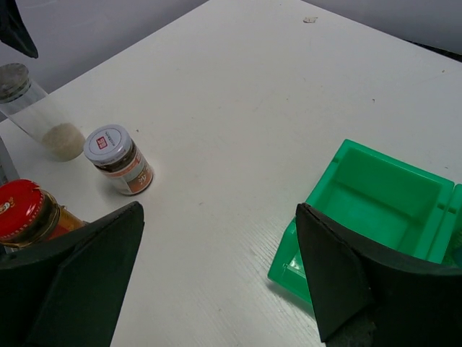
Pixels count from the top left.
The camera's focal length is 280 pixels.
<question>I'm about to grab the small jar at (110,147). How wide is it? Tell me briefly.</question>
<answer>roughly 58 millimeters</answer>
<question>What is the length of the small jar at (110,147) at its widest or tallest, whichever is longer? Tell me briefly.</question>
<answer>108 millimeters or so.</answer>
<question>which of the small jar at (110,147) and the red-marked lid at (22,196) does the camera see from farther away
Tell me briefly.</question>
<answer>I think the small jar.</answer>
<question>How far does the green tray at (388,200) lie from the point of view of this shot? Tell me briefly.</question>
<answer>Depth: 351 millimeters.</answer>
